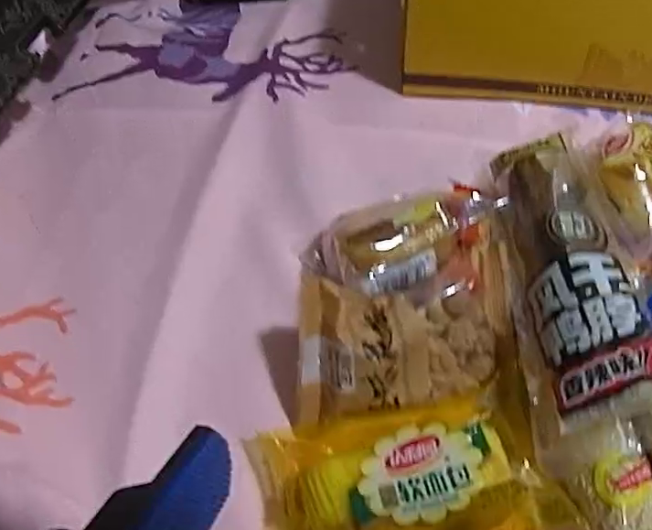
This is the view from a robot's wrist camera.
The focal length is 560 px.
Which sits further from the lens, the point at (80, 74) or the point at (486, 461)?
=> the point at (80, 74)
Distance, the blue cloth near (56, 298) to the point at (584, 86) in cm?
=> I don't see the blue cloth anywhere in the frame.
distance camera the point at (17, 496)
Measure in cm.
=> 20.3 centimeters
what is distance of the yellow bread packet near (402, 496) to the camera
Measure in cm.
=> 17.0 centimeters
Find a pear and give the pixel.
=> I don't see any pear in this image.
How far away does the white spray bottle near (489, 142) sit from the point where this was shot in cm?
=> I don't see any white spray bottle in this image.
